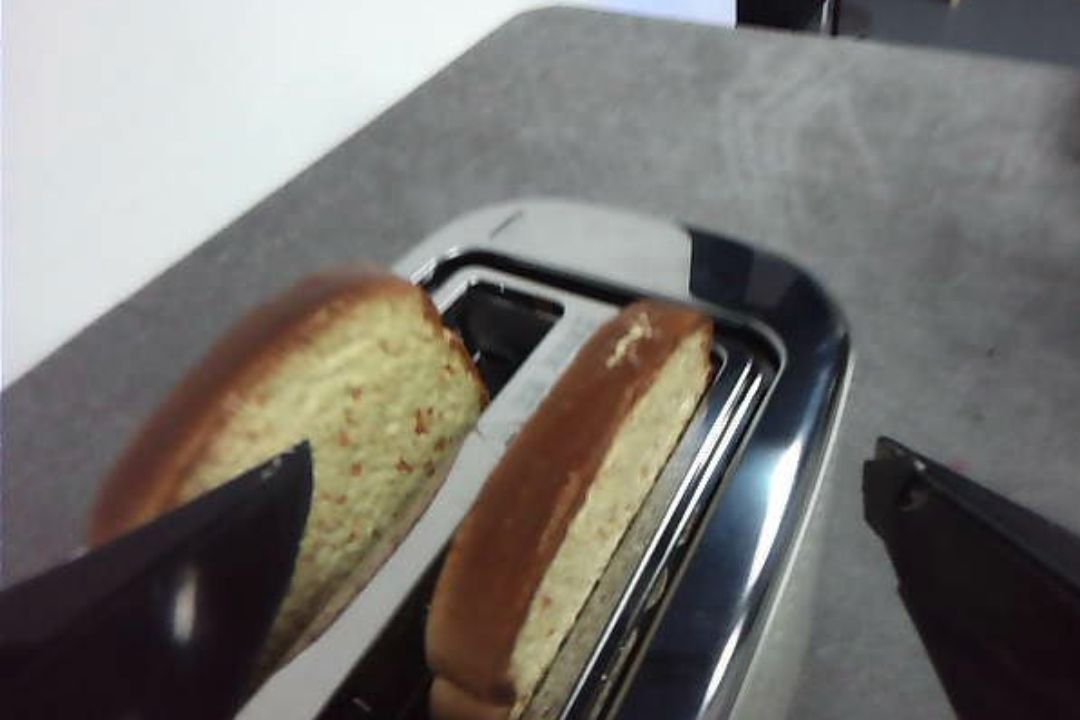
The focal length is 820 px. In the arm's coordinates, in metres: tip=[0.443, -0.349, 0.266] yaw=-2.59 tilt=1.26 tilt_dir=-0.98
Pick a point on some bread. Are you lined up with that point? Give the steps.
Bread: pixel (553, 510)
Going straight down, the gripper lands at: (631, 663)
Error right in the image ≈ -0.010 m
Error up in the image ≈ 0.009 m
Image right, in the arm's axes = (cos(yaw), sin(yaw)) = (cos(-2.59), sin(-2.59)) = (-0.852, -0.524)
Image up, in the arm's axes = (-sin(yaw), cos(yaw)) = (0.524, -0.852)
Move = error right * image right + error up * image up = -0.010 * (-0.852, -0.524) + 0.009 * (0.524, -0.852) = (0.013, -0.002) m
Goal = tip + move = (0.443, -0.349) + (0.013, -0.002) = (0.456, -0.351) m
Length of the move = sqrt(0.013^2 + (-0.002)^2) = 0.013 m
Lined up (within 0.02 m)? 0.013 < 0.02, so yes
